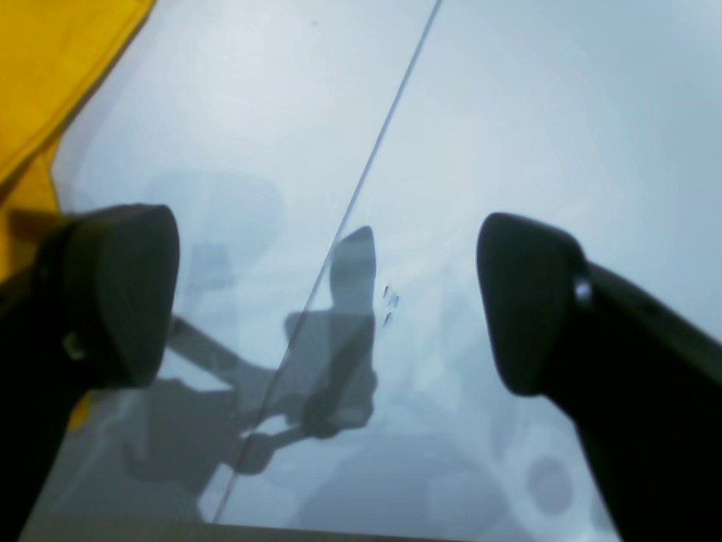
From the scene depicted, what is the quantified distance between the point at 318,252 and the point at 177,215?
53mm

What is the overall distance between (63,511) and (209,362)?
0.082 meters

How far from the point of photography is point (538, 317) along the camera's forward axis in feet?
0.248

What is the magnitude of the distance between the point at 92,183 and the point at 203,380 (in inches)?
3.21

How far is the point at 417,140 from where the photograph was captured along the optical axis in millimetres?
166

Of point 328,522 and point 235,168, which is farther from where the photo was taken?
point 328,522

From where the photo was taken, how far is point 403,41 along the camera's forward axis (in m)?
0.153

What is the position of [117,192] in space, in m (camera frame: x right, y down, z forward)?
(-0.079, -0.025, 0.132)

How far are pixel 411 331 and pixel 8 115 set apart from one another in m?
0.163

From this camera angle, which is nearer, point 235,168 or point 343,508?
point 235,168

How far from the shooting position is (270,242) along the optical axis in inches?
6.15

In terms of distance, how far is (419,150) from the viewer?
0.551 feet

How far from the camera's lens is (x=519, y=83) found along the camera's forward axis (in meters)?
0.175

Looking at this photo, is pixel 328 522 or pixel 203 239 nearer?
pixel 203 239

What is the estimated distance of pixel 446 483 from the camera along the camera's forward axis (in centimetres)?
23.0

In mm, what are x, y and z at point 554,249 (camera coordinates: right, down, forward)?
(31, -3, 72)

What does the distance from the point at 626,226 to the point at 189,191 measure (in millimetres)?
205

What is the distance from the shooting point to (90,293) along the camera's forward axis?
6.0cm

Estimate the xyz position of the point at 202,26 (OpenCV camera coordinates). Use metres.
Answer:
(-0.050, -0.076, 0.128)

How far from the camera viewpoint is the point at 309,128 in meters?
0.150
